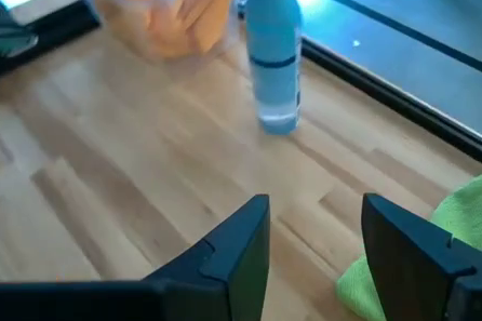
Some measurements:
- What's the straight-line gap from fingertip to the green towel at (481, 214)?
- 32.8 cm
